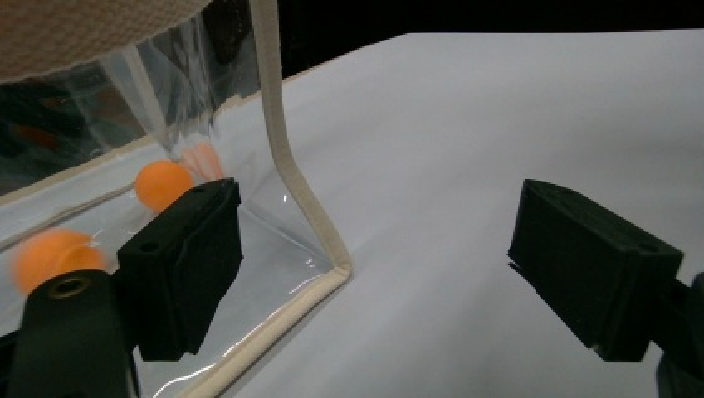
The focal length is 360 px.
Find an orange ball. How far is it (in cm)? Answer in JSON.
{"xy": [165, 181], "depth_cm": 26.4}
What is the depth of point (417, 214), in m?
0.229
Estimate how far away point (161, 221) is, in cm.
8.1
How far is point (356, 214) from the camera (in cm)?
23.9
